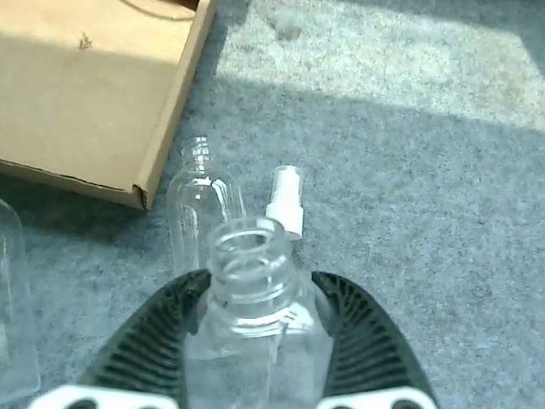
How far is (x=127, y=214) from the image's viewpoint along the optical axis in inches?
8.79

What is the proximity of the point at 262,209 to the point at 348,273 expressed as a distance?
0.065 meters

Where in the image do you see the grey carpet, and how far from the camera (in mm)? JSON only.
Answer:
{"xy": [427, 214], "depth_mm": 262}

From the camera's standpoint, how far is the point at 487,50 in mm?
315

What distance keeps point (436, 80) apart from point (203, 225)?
0.207m

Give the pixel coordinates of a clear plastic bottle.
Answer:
(250, 257)

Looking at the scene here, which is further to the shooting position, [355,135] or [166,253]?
[355,135]

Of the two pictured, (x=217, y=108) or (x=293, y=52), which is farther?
(x=293, y=52)

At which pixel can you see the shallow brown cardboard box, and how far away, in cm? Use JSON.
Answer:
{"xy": [80, 100], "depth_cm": 23.5}

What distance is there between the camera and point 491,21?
326 mm

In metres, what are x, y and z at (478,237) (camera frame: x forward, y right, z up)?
(0.265, 0.140, -0.023)

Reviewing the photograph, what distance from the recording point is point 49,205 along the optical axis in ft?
0.712

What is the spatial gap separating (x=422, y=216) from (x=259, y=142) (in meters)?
0.119

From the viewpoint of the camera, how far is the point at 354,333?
0.311ft

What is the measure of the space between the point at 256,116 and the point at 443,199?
139 mm

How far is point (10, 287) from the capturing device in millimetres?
202

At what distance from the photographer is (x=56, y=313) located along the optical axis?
0.666ft

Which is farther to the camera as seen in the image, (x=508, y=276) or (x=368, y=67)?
(x=368, y=67)

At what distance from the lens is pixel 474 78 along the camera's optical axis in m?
0.304

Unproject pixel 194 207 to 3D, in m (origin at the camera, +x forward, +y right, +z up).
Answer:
(0.229, -0.046, -0.002)
